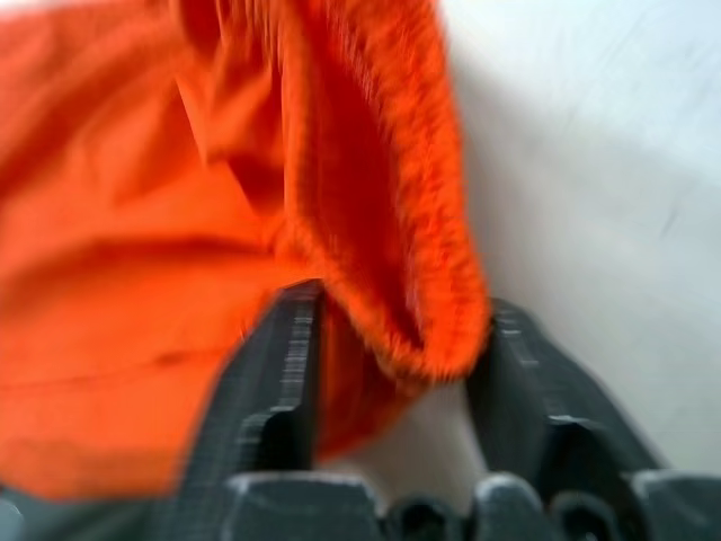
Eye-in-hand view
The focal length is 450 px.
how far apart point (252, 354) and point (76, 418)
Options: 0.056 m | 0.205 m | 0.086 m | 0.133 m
0.086 m
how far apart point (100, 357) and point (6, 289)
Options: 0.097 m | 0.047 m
0.047 m
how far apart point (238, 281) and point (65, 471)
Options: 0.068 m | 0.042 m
0.068 m
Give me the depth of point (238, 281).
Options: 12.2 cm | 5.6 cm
12.2 cm
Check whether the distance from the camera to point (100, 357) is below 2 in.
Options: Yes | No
No
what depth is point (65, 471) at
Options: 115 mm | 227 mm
115 mm
